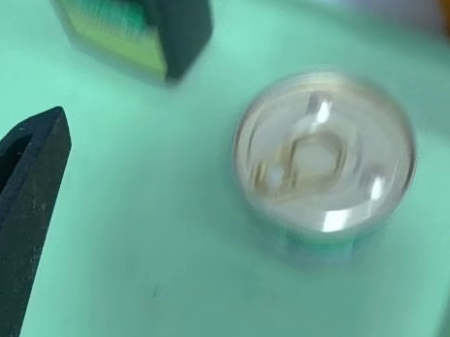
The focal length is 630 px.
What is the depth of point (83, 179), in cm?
27.0
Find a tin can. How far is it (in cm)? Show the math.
Pixel: (325, 153)
Edge pixels: (258, 96), (383, 221)
Size in the image = sqrt((383 - 258)^2 + (221 - 96)^2) = 177 px
True size ≈ 6.7 cm
Depth = focal length * true size / size in the image = 630 * 6.7 / 177 = 23.8 cm
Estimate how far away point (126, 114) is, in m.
0.286
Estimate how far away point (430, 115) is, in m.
0.283
